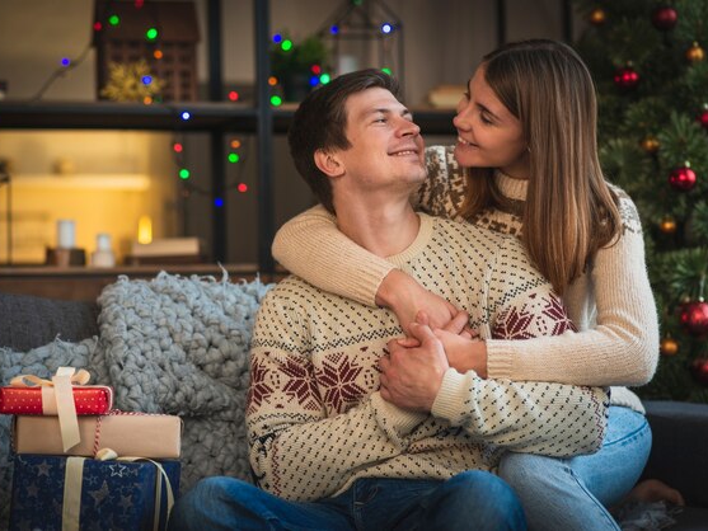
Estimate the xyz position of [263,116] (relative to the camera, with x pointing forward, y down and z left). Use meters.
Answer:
(3.56, -0.47, 0.28)

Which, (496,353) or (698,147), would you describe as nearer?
(496,353)

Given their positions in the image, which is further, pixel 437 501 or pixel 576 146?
pixel 576 146

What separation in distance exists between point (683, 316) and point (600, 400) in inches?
46.6

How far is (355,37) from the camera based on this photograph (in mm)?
4243

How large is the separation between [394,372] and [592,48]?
1.94 m

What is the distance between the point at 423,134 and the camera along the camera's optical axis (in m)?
4.16

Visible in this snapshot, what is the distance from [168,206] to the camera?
430cm

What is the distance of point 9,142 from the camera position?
165 inches

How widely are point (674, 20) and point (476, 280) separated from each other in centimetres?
150

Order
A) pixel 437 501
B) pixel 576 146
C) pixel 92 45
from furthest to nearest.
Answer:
pixel 92 45 > pixel 576 146 > pixel 437 501

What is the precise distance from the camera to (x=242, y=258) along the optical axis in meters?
4.36

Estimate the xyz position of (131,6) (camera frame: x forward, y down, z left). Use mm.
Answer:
(3713, -845, 727)

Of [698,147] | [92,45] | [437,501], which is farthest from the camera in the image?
[92,45]

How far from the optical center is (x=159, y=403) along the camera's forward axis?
6.56ft

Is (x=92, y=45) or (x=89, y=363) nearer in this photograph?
(x=89, y=363)

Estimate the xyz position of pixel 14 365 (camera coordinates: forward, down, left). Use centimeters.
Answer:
(198, 17, 59)

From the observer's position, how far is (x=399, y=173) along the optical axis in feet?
6.36

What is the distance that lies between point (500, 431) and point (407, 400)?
146 mm

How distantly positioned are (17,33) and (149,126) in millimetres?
689

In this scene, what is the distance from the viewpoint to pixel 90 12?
4233 mm

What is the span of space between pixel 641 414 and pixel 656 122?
1.29 m

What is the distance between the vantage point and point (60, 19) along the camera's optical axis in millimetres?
4212
